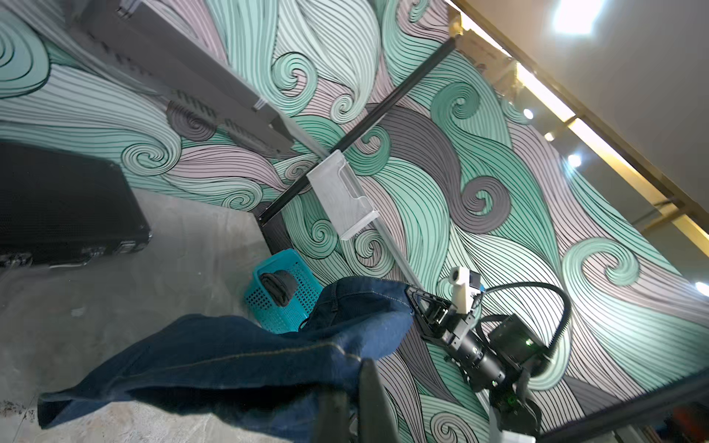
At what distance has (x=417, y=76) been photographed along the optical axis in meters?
0.838

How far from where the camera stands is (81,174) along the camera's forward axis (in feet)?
1.594

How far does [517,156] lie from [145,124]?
3.209 feet

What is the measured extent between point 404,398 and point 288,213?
0.744 meters

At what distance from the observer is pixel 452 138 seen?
0.805 meters

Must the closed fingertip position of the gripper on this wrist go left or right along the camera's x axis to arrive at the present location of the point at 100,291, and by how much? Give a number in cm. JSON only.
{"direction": "left", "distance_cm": 45.4}

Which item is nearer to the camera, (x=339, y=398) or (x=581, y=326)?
(x=339, y=398)

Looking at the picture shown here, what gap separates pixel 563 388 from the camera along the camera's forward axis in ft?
2.120

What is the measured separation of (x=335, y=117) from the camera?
83.5 centimetres

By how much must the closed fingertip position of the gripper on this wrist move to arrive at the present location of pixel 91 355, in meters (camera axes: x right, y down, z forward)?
(-0.415, 0.147, 0.300)

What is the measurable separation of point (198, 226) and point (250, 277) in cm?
20.5

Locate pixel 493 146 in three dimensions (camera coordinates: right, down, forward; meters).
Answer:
(0.437, -0.220, 0.760)

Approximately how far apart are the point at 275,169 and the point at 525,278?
85.7cm

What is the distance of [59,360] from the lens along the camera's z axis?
364 millimetres

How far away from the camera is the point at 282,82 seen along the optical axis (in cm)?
64.4

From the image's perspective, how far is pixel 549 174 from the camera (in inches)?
27.53

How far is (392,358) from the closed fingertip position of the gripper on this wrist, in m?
0.829

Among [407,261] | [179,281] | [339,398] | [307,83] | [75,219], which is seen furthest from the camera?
[407,261]

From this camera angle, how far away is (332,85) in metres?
0.730

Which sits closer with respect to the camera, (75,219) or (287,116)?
(75,219)

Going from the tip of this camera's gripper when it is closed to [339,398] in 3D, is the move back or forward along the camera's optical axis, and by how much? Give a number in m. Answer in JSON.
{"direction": "back", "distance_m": 0.025}

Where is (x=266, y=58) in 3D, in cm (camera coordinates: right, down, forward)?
(-19.6, -36.2, 58.0)

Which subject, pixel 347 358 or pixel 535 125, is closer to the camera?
pixel 347 358

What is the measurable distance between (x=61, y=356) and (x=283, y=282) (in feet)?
1.442

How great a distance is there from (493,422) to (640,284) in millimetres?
543

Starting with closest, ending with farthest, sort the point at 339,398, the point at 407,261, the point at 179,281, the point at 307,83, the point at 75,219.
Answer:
the point at 339,398 < the point at 75,219 < the point at 179,281 < the point at 307,83 < the point at 407,261

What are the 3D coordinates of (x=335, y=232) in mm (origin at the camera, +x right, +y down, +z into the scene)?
(-60, 31, 948)
